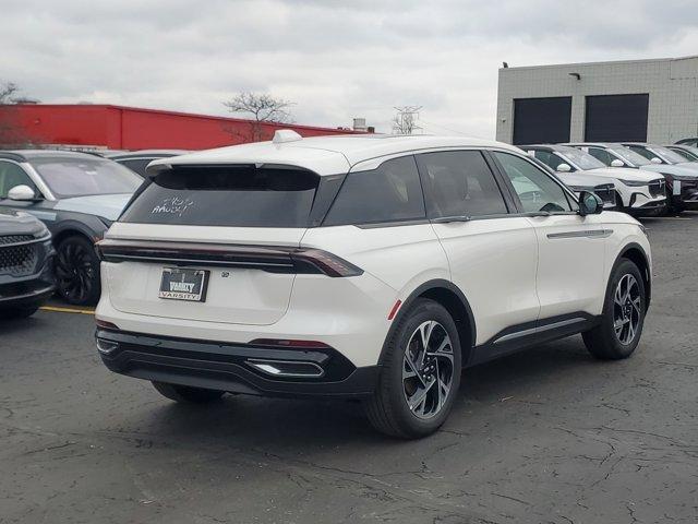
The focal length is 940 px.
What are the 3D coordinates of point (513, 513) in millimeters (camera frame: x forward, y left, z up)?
(4184, -731, -1120)

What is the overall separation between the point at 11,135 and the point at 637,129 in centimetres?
2839

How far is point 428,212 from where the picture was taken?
18.0 feet

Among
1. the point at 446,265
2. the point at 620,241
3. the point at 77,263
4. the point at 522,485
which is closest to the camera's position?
the point at 522,485

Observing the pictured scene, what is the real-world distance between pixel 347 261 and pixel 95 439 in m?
1.91

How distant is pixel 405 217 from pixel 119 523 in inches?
88.3

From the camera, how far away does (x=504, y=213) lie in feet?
19.9

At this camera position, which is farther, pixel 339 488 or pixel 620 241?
pixel 620 241

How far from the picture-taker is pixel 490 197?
239 inches

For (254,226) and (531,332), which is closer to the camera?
(254,226)

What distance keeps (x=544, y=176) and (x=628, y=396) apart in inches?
66.3

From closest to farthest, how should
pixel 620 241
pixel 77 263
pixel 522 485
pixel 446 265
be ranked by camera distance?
pixel 522 485 → pixel 446 265 → pixel 620 241 → pixel 77 263

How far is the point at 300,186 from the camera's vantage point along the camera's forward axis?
4.93 m

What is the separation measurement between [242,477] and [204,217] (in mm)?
1374

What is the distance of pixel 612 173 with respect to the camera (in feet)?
60.1

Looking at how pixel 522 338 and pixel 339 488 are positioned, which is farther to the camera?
pixel 522 338

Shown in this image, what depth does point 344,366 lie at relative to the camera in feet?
15.4

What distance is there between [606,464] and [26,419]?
3483 mm

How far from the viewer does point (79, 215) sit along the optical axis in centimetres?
995

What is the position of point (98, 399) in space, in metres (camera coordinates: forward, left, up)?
(6.29, 1.67, -0.92)

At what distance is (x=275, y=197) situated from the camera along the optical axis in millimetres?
4941

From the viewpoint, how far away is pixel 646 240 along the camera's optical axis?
7438 millimetres

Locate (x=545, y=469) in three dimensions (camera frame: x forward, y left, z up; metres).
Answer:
(4.73, -0.99, -1.05)
